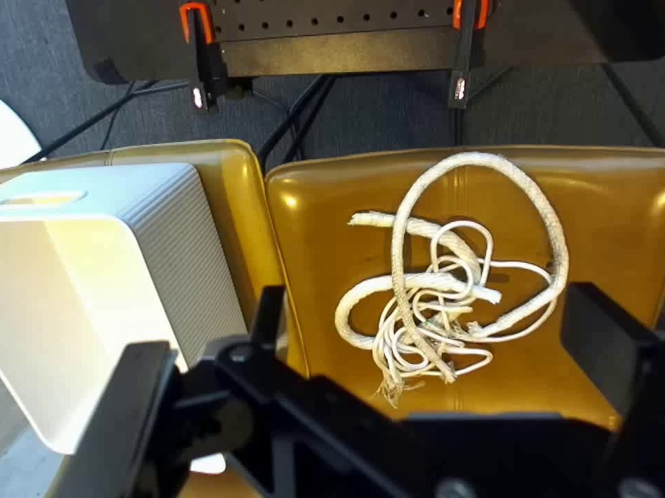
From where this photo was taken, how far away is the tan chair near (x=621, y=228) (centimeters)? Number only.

54.4

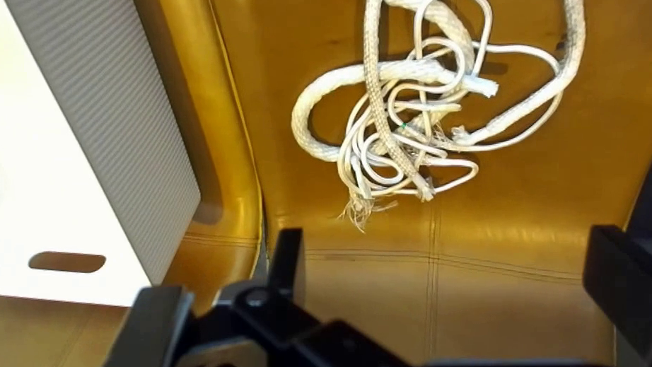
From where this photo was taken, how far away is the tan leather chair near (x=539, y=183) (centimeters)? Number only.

55.4

